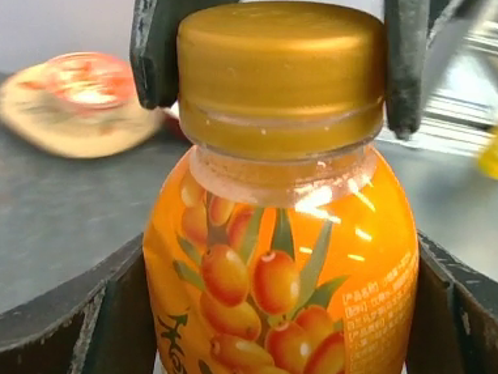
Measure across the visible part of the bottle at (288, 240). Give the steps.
Physical size: about 5.7 cm
Opposite edges: (144, 240), (416, 240)
Apparent size = 416 - 144 = 272 px
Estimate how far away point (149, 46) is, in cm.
8.7
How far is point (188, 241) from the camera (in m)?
0.10
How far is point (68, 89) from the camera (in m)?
0.67
